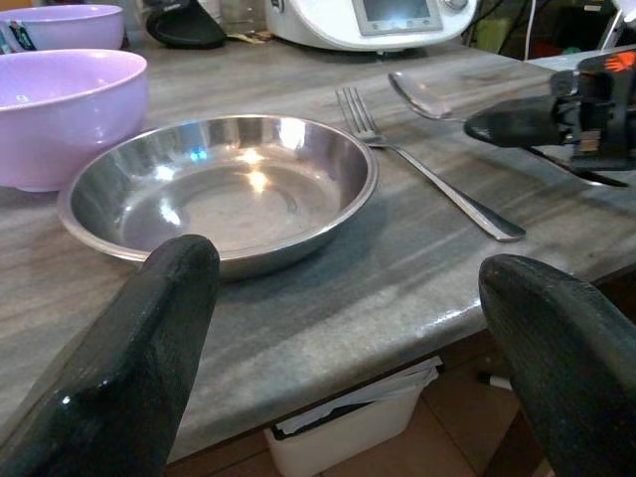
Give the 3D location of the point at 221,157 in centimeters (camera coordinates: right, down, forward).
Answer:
(-6.3, -5.1, 25.8)

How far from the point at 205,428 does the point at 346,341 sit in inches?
2.30

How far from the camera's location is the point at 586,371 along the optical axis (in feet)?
0.215

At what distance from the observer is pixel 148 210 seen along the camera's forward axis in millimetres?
219

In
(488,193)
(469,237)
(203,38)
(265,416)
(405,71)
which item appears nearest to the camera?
(265,416)

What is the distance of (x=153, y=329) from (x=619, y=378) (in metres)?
0.072

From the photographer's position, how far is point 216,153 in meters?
0.257

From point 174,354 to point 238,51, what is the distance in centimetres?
53.2

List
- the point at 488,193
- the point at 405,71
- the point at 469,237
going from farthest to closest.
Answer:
the point at 405,71 → the point at 488,193 → the point at 469,237

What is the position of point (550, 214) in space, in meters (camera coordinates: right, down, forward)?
(0.124, -0.013, 0.218)

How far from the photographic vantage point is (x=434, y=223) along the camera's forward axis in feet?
0.709

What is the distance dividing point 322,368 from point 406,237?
0.286 ft

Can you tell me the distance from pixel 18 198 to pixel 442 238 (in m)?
0.241

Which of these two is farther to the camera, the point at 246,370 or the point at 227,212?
the point at 227,212

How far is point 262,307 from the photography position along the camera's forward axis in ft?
0.556

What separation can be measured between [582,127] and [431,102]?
123 mm

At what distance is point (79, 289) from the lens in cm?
17.8

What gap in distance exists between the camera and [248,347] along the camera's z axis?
15.4 centimetres

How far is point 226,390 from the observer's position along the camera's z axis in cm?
14.0

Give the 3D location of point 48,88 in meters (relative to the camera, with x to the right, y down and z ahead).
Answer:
(-0.186, -0.102, 0.276)

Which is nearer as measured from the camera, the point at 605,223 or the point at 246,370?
the point at 246,370

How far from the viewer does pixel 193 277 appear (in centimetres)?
8.3

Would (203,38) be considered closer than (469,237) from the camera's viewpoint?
No
